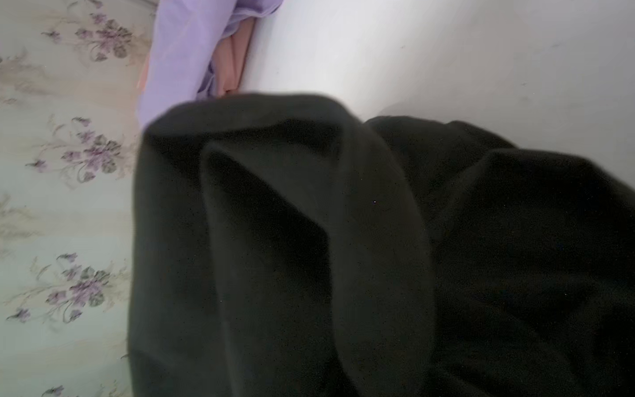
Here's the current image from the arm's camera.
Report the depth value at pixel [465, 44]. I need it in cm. 15.8 cm
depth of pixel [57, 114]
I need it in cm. 60.5 cm
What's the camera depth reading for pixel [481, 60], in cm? 15.1 cm
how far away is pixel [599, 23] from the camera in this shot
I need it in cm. 10.9 cm
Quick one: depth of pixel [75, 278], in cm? 62.5 cm
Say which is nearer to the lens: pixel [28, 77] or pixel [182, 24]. pixel [182, 24]
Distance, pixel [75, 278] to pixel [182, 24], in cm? 51.2 cm
